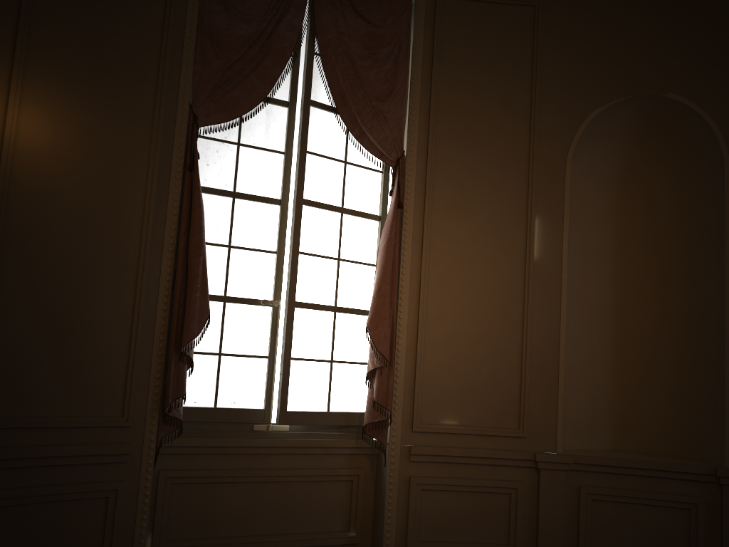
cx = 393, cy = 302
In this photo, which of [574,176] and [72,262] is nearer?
[72,262]

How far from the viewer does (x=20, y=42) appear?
2846 millimetres

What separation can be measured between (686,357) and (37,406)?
369cm

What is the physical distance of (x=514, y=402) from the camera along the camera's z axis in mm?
3851

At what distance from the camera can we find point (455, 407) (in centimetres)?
382

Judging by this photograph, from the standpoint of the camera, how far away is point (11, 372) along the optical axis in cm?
280

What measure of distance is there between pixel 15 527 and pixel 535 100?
3.67 metres

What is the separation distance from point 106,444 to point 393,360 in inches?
62.0

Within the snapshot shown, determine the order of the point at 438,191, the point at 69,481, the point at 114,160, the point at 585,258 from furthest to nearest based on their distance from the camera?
the point at 585,258
the point at 438,191
the point at 114,160
the point at 69,481

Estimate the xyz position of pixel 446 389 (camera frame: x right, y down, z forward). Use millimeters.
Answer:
(318, 525, 3830)

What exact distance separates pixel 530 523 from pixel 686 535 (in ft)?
2.89

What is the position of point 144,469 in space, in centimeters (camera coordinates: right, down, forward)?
(-125, 83, 317)

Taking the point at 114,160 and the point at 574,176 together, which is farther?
the point at 574,176

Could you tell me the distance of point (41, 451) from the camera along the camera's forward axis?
283cm

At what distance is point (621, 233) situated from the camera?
4344 mm

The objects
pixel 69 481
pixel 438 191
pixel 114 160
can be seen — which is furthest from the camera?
pixel 438 191

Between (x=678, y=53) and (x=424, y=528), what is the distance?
10.9 feet

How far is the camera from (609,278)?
4307 mm

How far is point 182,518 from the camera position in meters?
3.48

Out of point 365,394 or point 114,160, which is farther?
point 365,394

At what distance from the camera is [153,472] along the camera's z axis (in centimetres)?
344

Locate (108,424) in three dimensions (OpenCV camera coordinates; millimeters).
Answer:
(-1379, 587, 3054)

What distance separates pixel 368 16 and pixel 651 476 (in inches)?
129
